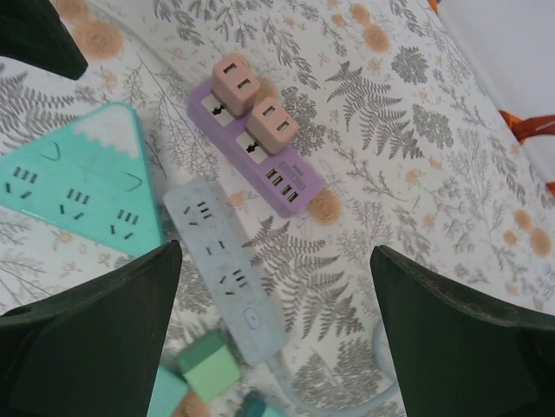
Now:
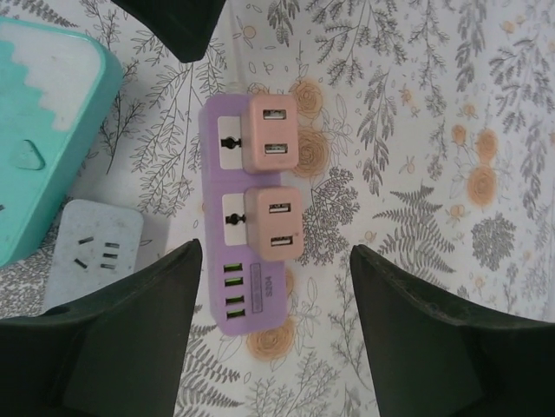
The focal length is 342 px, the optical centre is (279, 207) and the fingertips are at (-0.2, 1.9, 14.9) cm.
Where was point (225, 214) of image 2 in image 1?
[245, 148]
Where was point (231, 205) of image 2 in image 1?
[244, 140]
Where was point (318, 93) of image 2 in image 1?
[240, 56]
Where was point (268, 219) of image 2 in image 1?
[267, 120]
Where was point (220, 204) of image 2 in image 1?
[238, 144]
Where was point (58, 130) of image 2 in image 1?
[134, 158]
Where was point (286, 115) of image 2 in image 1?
[236, 65]
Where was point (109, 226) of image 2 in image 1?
[192, 195]
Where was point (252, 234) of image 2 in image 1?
[267, 143]
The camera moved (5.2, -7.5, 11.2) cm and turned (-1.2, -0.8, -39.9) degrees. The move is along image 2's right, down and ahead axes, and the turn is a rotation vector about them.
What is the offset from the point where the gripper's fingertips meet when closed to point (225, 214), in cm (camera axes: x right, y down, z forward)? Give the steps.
Match in image 1: (245, 148)
Lens distortion: small
Without the rotation = (245, 148) rotated by (1.2, 0.8, 39.9) degrees = (298, 135)
Shift in y = 135 - 214 = -79 px
Pixels from centre = 135 - 207 = -72 px
Depth = (focal length * move down - pixels from centre * move ahead) / shift = (342 * (-7.5) - (-72) * 11.2) / (-79) = (-2565 - (-806.4)) / (-79) = -1758.6 / (-79) = 22.3 cm
Right of the camera = (x - centre x) * depth / focal length = (225 - 279) * 22.3 / 342 = -3.5 cm
Down from the camera = (y - centre y) * depth / focal length = (214 - 207) * 22.3 / 342 = 0.5 cm
From the fingertips = (right, down, depth) - fingertips = (-3.5, 0.5, 22.3) - (-0.2, 1.9, 14.9) = (-3.3, -1.4, 7.4) cm
Between the fingers? no
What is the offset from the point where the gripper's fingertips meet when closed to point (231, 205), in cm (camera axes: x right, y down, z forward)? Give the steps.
Match in image 1: (244, 140)
Lens distortion: small
Without the rotation = (244, 140) rotated by (1.2, 0.8, 39.9) degrees = (302, 128)
Shift in y = 128 - 205 = -77 px
Pixels from centre = 128 - 207 = -79 px
Depth = (focal length * move down - pixels from centre * move ahead) / shift = (342 * (-7.5) - (-79) * 11.2) / (-77) = (-2565 - (-884.8)) / (-77) = -1680.2 / (-77) = 21.8 cm
Right of the camera = (x - centre x) * depth / focal length = (231 - 279) * 21.8 / 342 = -3.1 cm
Down from the camera = (y - centre y) * depth / focal length = (205 - 207) * 21.8 / 342 = -0.1 cm
From the fingertips = (right, down, depth) - fingertips = (-3.1, -0.1, 21.8) - (-0.2, 1.9, 14.9) = (-2.9, -2.0, 6.9) cm
Between the fingers? no
